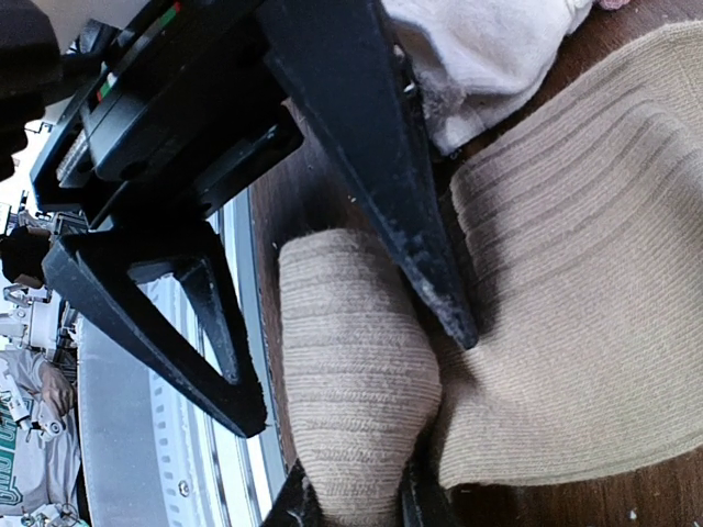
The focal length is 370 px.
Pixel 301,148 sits 15 centimetres from the camera.
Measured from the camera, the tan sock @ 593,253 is 7 centimetres away.
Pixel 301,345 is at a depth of 8 centimetres.
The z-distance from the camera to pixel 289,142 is 12 centimetres.
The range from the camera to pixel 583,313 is 6 centimetres.
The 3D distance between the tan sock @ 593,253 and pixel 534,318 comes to 2 centimetres.
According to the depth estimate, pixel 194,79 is 6 centimetres from the camera.
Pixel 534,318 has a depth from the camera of 7 centimetres.
